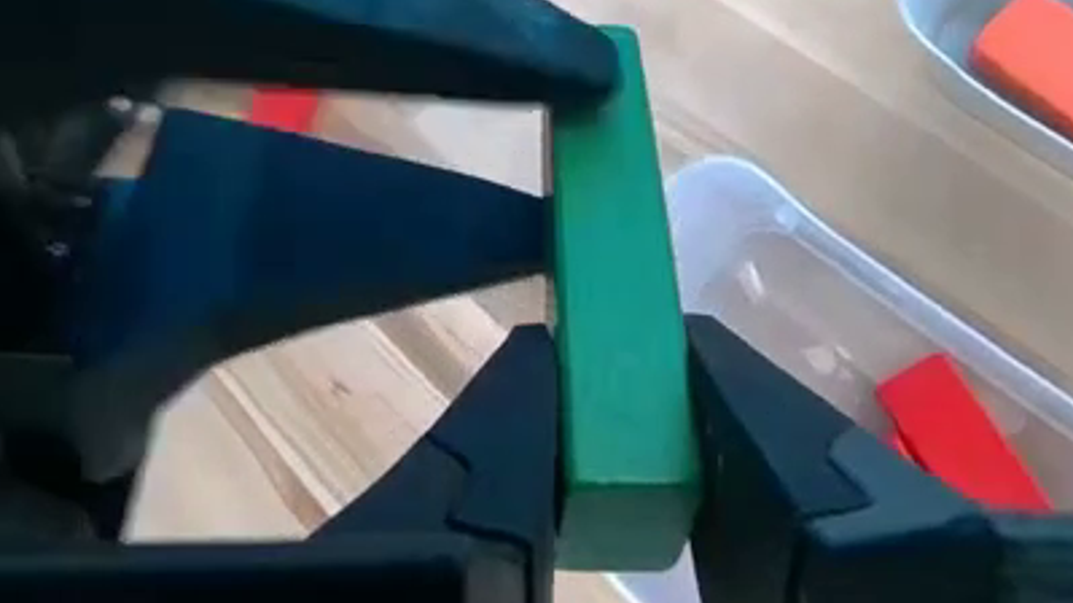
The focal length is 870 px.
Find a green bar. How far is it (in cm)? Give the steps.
Position in the image: (619, 262)
Edge pixels: (552, 299), (678, 296)
Span in pixels = sqrt((678 - 552)**2 + (299 - 296)**2) = 126 px
Actual span ~ 1.4 cm
Distance from the camera = focal length * actual span / span in pixels = 870 * 1.4 / 126 = 9.7 cm
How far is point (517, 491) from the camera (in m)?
0.066
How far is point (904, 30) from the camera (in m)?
0.353
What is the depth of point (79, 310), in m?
0.124
